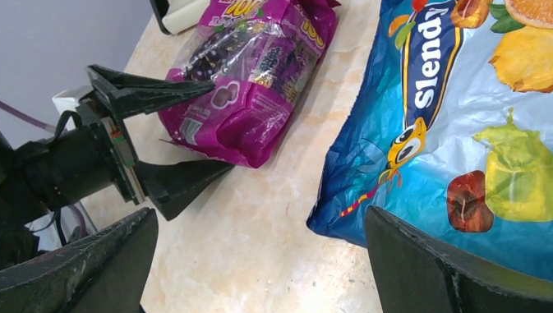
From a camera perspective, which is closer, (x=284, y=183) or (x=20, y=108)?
(x=284, y=183)

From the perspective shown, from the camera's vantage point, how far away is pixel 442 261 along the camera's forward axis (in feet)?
0.29

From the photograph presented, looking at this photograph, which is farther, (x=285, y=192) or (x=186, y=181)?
(x=186, y=181)

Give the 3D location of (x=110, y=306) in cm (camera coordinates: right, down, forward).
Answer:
(-4.9, 4.4, 10.1)

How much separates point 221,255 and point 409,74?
0.21 meters

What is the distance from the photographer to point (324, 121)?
292 millimetres

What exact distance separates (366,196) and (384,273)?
95 millimetres

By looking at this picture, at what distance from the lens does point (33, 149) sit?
27.0cm

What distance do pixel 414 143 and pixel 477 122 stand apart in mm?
41

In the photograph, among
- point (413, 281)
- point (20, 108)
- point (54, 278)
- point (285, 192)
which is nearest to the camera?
point (54, 278)

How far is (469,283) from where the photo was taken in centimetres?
7.5

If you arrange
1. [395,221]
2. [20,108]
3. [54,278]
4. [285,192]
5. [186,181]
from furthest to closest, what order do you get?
[20,108] → [186,181] → [285,192] → [395,221] → [54,278]

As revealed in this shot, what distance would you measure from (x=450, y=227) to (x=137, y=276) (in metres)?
0.14

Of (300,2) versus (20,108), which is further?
(20,108)

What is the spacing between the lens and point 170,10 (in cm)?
51.3

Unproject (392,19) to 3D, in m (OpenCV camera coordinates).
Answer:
(0.079, -0.093, 0.245)

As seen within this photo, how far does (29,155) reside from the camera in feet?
0.87

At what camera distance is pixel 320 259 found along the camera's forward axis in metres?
0.25

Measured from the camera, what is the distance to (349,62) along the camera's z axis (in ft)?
0.98

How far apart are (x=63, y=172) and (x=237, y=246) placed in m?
0.15

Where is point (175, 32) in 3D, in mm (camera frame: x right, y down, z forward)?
(-147, -180, 516)

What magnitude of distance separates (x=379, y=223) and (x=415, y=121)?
0.11 metres

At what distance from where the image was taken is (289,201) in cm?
28.5
